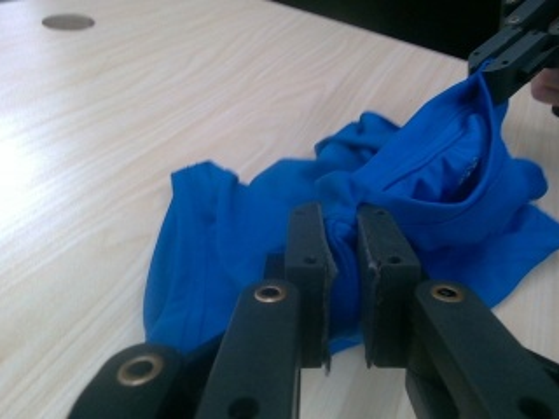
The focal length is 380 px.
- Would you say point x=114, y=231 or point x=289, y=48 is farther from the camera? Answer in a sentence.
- Ranking point x=114, y=231 and point x=289, y=48 by depth, the farther comes out as point x=289, y=48.
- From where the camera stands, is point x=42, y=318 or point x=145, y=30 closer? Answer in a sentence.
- Of point x=42, y=318 and point x=145, y=30, the shallower in depth is point x=42, y=318.
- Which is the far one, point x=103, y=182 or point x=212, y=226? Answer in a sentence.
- Of point x=103, y=182 and point x=212, y=226, the one sitting further away is point x=103, y=182.
